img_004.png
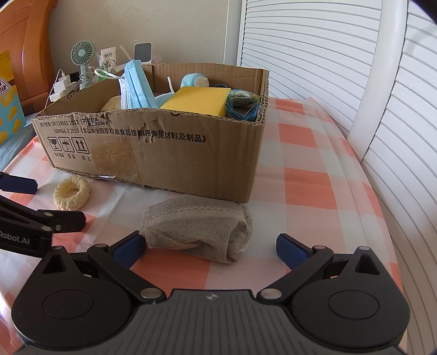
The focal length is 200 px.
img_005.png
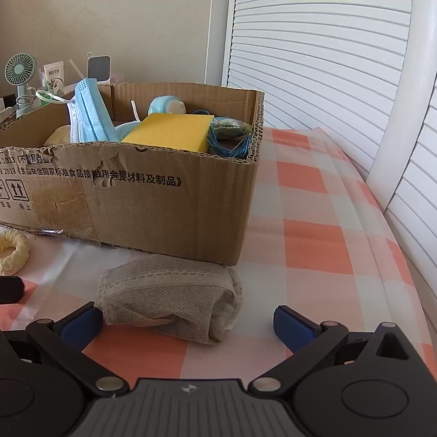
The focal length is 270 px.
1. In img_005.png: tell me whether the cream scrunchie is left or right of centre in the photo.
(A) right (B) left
B
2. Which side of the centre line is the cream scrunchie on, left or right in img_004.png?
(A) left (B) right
A
